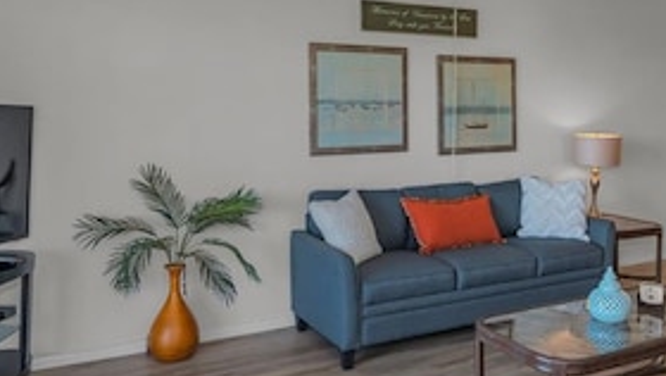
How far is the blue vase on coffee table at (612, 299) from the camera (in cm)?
302.7
